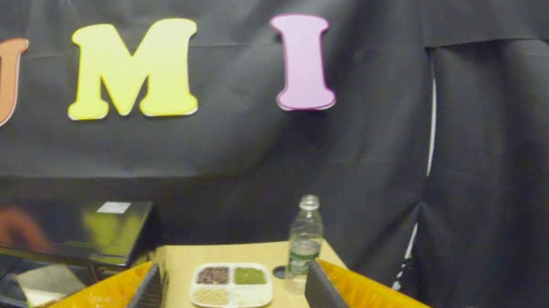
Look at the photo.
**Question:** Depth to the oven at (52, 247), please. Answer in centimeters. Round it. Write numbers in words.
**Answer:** Thirty centimetres.

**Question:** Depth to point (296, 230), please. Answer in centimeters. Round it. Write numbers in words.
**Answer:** Fifty centimetres.

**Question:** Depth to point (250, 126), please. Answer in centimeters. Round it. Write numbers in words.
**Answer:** Seventy-two centimetres.

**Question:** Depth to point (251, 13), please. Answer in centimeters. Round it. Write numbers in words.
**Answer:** Sixty-nine centimetres.

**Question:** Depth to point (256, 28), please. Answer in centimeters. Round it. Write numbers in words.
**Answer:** Seventy centimetres.

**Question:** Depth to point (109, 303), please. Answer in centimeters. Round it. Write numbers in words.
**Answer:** Nine centimetres.

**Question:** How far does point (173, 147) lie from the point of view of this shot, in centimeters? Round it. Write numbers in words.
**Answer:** Seventy centimetres.

